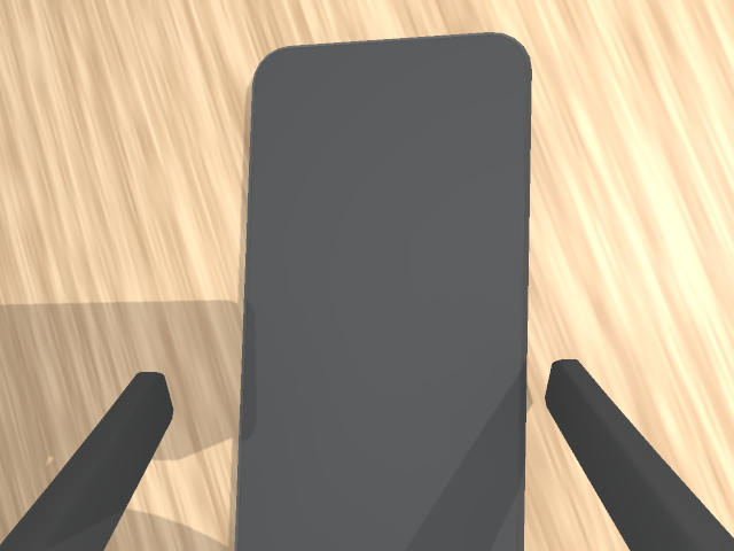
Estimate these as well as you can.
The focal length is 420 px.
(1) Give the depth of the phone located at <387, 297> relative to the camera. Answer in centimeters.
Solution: About 10.2 cm
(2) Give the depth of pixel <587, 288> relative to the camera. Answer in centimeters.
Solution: About 10.3 cm
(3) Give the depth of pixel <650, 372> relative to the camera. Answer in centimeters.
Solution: About 10.0 cm
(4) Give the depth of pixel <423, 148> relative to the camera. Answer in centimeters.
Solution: About 10.2 cm
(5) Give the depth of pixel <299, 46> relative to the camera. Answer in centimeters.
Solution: About 10.9 cm
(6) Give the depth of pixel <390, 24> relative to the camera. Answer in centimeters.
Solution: About 11.3 cm
